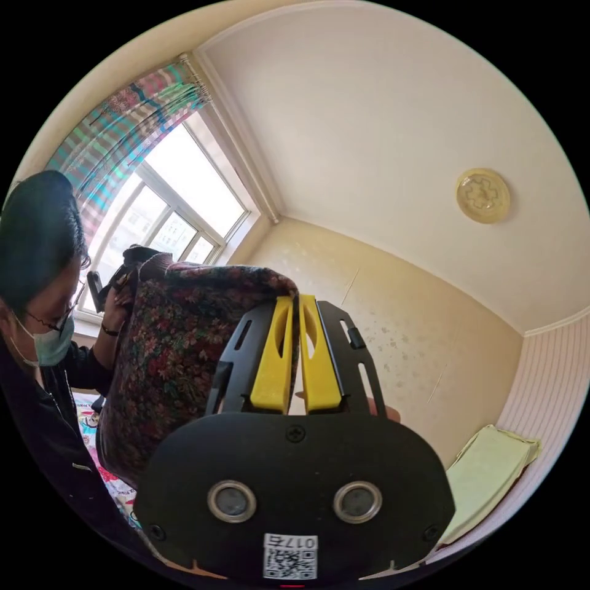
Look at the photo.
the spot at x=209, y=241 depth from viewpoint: 191.1 centimetres.
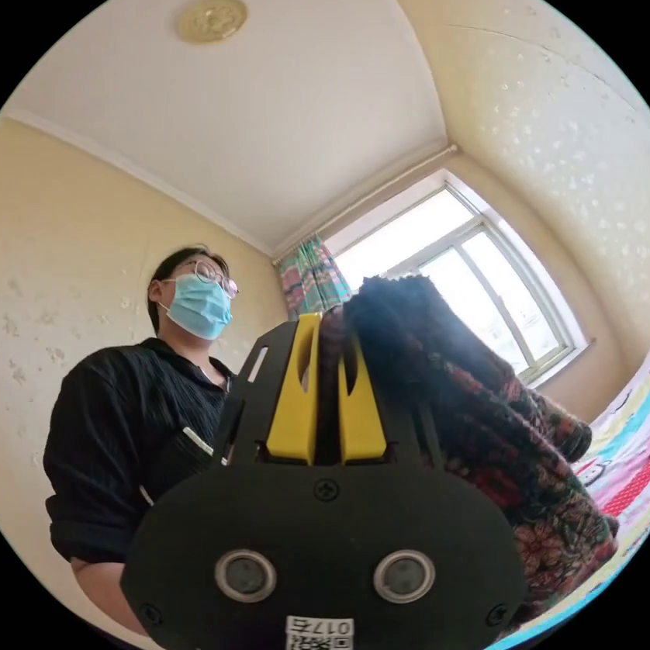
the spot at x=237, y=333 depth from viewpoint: 153.3 centimetres.
